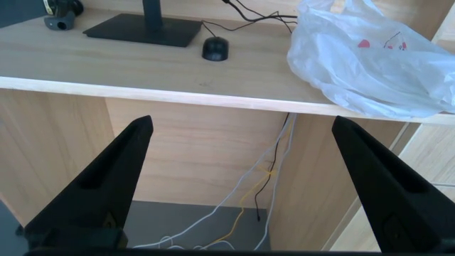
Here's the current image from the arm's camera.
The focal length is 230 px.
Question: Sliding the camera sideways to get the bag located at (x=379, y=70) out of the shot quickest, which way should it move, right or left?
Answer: Left

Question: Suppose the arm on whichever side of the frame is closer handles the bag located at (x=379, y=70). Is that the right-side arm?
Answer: Yes

